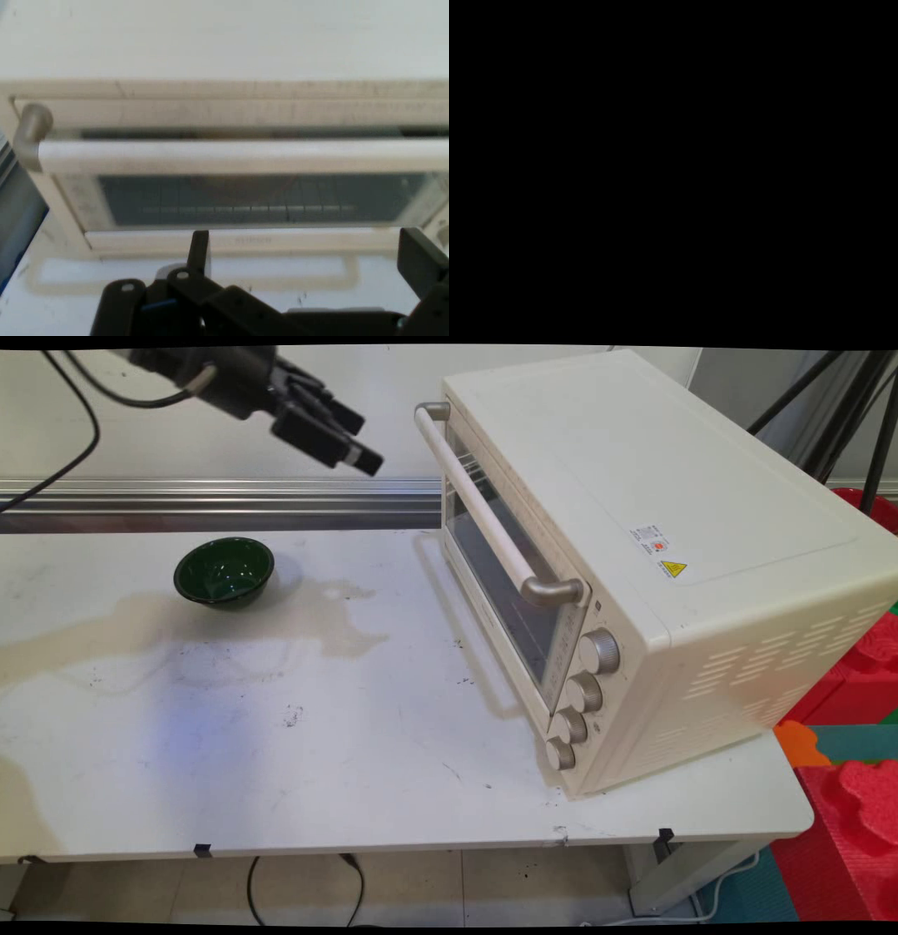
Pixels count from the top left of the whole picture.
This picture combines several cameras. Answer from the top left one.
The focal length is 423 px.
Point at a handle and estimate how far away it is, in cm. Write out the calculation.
Pixel: (238, 155)
Endpoints: (16, 136), (426, 171)
Apparent size = √((426 − 16)² + (171 − 136)²) = 411 px
Physical size ≈ 29.2 cm
Depth = focal length × physical size ÷ apparent size = 423 × 29.2 ÷ 411 = 30.1 cm
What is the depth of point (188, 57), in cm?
31.4
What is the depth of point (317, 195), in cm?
44.8
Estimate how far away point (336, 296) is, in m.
0.535
